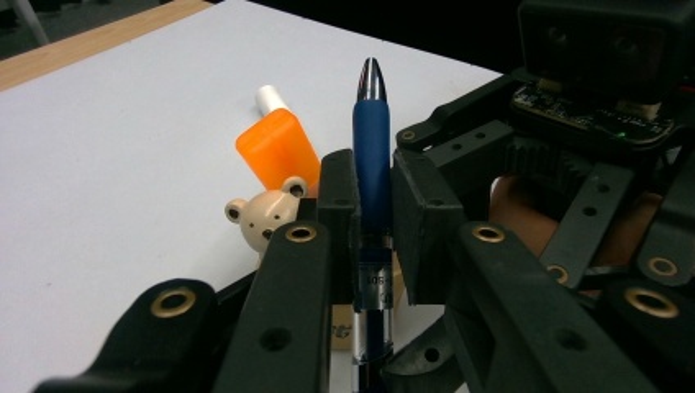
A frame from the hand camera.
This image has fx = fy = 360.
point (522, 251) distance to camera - 2.3 inches
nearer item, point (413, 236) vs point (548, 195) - point (413, 236)
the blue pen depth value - 3.8 inches
